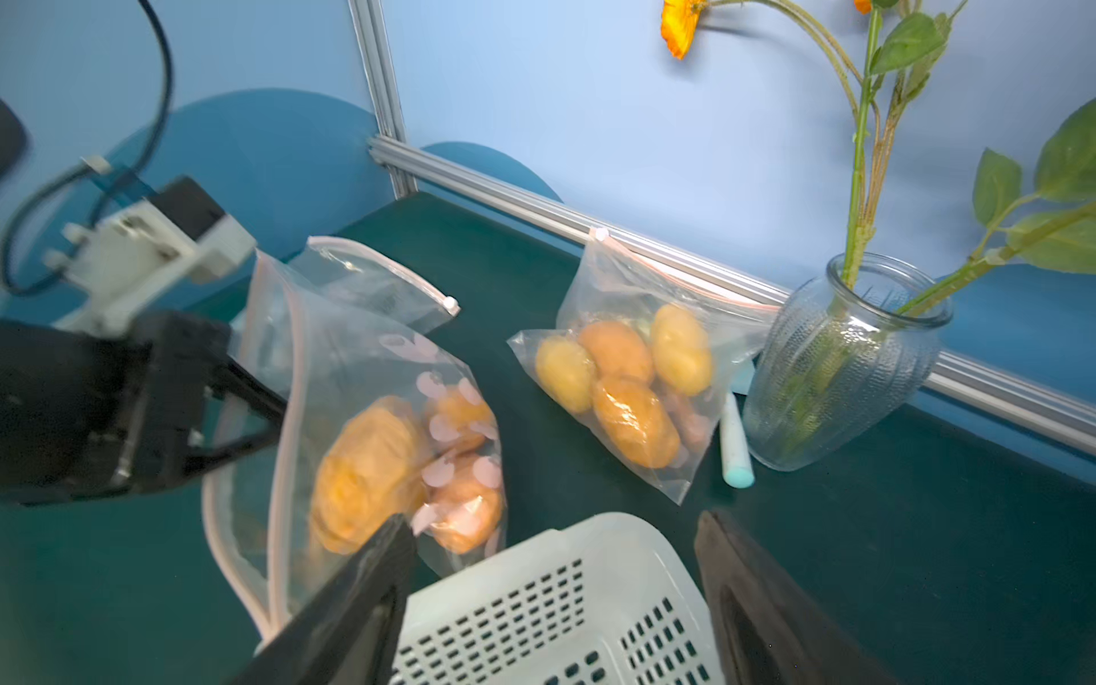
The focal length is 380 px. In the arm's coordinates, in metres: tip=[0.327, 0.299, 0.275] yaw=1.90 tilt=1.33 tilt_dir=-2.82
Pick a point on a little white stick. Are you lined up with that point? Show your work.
Little white stick: at (735, 451)
Going straight down, the gripper lands: below the image
Gap right in the image: about 0.184 m
Gap up in the image: about 0.172 m
Image right, in the arm's axes = (cos(yaw), sin(yaw)) = (cos(1.90), sin(1.90)) = (-0.323, 0.946)
Image up, in the arm's axes = (-sin(yaw), cos(yaw)) = (-0.946, -0.323)
Move = gap right * image right + gap up * image up = 0.184 * (-0.323, 0.946) + 0.172 * (-0.946, -0.323) = (-0.222, 0.119) m
New position = tip + move = (0.327, 0.299) + (-0.222, 0.119) = (0.105, 0.418) m
Length of the move = sqrt((-0.222)^2 + 0.119^2) = 0.252 m
Lined up (within 0.02 m)? 0.252 >= 0.02, so no
